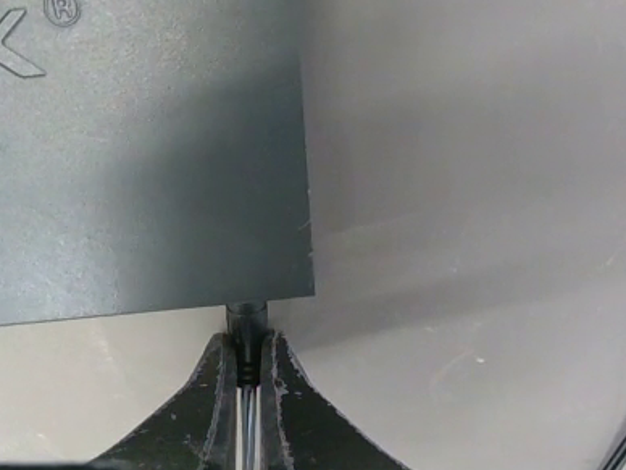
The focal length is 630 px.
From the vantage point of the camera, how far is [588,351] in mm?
160

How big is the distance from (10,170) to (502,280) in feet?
0.351

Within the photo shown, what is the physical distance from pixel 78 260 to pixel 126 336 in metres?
0.043

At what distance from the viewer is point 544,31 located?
12.6cm

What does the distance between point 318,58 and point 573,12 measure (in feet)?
0.162

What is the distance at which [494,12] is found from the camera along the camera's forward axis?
124 millimetres

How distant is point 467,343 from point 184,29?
0.100 meters

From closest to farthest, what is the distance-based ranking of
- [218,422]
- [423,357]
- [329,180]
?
1. [218,422]
2. [329,180]
3. [423,357]

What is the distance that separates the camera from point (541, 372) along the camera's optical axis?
161mm

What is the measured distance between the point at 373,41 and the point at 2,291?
8.2cm

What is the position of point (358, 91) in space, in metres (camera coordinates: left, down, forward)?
(-0.009, -0.028, 0.127)

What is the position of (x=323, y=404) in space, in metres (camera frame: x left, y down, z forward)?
(-0.002, 0.026, 0.097)

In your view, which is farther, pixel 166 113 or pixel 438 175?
pixel 438 175

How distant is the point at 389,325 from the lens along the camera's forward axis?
15.1cm

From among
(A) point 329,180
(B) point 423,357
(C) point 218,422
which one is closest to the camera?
(C) point 218,422

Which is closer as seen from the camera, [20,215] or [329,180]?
[20,215]

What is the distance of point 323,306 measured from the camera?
0.146m

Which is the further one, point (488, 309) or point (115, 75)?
point (488, 309)

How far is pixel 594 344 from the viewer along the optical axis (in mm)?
159

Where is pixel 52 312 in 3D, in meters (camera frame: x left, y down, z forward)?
(0.046, 0.014, 0.109)

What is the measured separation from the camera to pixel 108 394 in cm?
15.1

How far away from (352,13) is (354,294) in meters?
0.061

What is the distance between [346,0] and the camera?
12.0 cm
